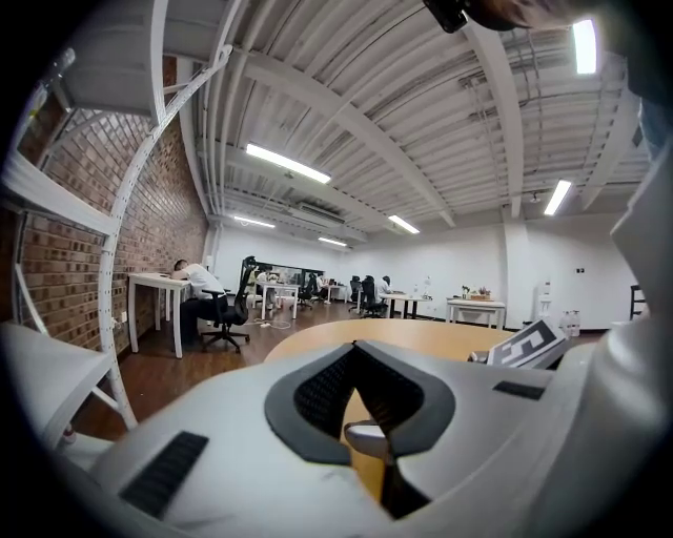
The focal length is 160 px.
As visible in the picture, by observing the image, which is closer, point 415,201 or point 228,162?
point 228,162

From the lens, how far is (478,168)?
1879 mm

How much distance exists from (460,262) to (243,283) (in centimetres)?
445.1

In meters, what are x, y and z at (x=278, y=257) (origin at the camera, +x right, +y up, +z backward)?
(-1.996, 0.227, -4.520)

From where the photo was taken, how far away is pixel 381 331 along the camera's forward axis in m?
0.607

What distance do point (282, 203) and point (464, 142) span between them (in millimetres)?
3867

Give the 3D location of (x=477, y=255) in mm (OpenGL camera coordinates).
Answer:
(3236, 235, -3191)

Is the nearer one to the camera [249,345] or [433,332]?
[433,332]

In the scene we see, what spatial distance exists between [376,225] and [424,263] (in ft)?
6.071

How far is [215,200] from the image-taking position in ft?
9.082

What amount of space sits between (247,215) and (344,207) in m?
2.655

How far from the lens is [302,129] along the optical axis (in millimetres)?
1694

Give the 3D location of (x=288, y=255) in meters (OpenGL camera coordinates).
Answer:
(-1.725, 0.298, -4.694)

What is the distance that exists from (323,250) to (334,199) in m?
2.389

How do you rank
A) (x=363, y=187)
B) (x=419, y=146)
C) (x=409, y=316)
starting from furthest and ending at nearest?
1. (x=409, y=316)
2. (x=363, y=187)
3. (x=419, y=146)

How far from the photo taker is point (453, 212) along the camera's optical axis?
3494 millimetres

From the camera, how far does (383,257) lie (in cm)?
494.6

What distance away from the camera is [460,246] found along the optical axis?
11.487 feet

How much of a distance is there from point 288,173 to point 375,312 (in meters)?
3.257

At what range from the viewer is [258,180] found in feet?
9.230

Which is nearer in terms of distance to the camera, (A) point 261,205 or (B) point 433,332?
(B) point 433,332

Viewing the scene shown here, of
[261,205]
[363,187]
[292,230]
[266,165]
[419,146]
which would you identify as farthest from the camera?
[292,230]

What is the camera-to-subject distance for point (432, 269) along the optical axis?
3.927m
